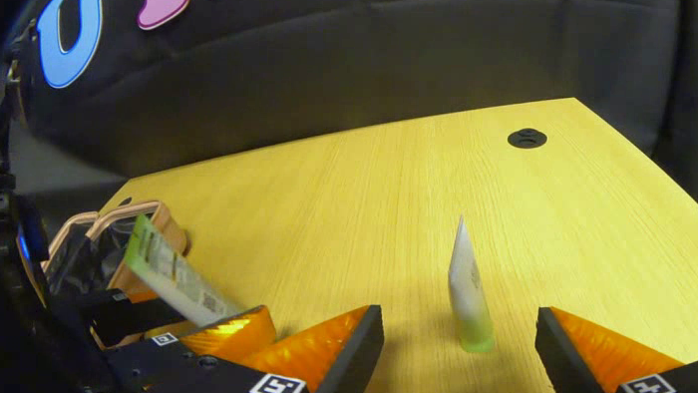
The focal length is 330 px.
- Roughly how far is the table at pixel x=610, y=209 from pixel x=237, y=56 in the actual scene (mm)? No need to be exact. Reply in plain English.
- My estimate is 561 mm.
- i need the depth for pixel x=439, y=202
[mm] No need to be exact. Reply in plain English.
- Roughly 331 mm.
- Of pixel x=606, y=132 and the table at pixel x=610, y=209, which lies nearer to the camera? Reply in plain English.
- The table at pixel x=610, y=209, it seems.
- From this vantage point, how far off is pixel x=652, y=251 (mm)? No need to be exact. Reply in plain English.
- About 177 mm.
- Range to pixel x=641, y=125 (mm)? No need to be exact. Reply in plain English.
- Approximately 435 mm.
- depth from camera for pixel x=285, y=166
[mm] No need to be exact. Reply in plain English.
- That's 519 mm.
